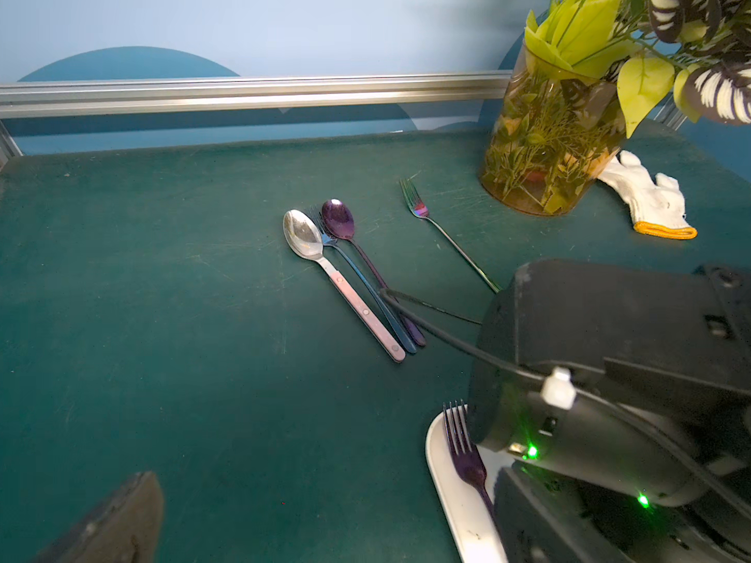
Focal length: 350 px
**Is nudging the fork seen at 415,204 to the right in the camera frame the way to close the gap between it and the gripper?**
No.

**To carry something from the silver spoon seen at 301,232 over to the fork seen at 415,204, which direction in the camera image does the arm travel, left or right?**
Right.

